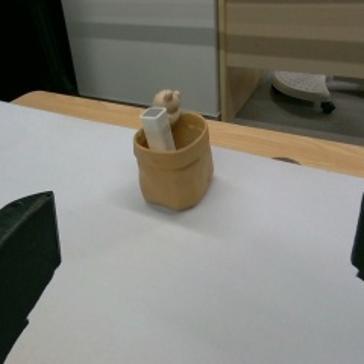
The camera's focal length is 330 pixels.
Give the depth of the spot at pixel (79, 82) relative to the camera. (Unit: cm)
roughly 192.5cm
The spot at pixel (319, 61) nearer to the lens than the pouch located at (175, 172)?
no
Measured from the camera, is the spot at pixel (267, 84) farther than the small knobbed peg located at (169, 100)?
yes
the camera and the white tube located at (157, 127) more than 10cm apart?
yes
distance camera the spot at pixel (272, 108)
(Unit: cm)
roughly 179.9cm
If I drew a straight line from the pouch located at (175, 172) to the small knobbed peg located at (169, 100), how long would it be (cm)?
roughly 7.2cm
